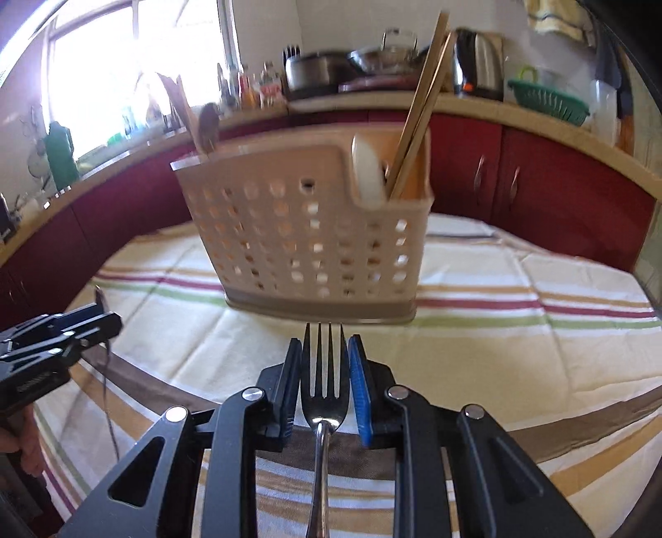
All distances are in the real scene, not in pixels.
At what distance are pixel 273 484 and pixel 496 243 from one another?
355 mm

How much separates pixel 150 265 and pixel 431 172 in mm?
608

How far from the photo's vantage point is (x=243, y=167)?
0.140 meters

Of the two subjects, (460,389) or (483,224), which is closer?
(460,389)

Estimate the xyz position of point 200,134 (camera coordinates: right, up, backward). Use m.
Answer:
(-0.107, 0.129, -0.173)

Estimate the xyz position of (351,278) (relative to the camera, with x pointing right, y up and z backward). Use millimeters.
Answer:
(21, 4, -188)

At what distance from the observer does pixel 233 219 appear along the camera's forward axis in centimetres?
17.1

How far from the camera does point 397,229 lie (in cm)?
15.2

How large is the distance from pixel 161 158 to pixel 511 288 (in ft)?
2.767

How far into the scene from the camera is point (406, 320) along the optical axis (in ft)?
0.678

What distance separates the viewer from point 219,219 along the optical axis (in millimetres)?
175

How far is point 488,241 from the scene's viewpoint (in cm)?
28.6

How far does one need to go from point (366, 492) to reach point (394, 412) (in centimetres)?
9.1

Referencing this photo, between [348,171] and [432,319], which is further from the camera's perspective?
[432,319]

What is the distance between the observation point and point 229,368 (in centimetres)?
19.0

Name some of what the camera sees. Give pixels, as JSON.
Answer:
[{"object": "window", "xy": [123, 74]}, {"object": "green colander", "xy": [545, 101]}]

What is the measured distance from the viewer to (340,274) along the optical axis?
18.4 cm

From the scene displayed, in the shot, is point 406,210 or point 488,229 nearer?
point 406,210
